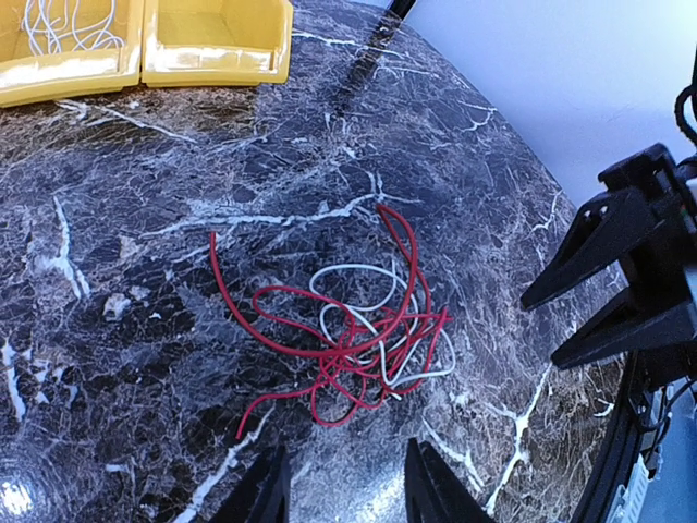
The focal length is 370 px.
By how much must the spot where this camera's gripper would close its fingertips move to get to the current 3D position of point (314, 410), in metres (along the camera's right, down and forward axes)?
(-0.016, 0.026, 0.100)

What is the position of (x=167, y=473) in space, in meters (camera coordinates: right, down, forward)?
(-0.081, 0.099, 0.144)

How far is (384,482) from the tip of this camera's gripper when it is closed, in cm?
12.1

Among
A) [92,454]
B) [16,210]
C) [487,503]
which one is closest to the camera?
[92,454]

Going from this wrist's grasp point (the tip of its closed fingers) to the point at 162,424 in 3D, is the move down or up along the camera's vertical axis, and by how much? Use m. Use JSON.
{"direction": "down", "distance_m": 0.024}

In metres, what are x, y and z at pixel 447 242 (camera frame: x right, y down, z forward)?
(0.093, -0.018, 0.312)

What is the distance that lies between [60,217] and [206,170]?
0.337 ft

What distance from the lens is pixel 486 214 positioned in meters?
0.367

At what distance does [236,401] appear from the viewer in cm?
17.7

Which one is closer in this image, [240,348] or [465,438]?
[240,348]

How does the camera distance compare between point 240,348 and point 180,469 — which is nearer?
point 180,469

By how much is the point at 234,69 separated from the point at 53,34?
0.189 metres

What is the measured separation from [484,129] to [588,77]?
24.4cm

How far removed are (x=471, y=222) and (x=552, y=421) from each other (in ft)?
0.658

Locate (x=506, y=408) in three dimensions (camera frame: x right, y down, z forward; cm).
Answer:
(12.9, 11.1, 25.3)

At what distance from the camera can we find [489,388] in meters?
0.255

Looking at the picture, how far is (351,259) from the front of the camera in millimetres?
256

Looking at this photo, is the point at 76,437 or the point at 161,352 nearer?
the point at 76,437

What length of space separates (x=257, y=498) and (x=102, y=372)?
12.6 cm

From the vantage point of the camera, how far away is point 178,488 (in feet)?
0.468

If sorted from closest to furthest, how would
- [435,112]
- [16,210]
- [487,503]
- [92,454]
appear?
[92,454]
[16,210]
[487,503]
[435,112]

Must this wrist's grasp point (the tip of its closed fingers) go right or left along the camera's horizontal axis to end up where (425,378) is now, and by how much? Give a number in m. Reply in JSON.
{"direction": "right", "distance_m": 0.054}

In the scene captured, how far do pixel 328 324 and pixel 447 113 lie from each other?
35.4 cm

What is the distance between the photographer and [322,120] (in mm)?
321

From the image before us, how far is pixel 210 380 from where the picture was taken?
0.177 meters

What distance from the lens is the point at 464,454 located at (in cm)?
21.8

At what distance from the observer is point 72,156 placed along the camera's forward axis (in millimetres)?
196
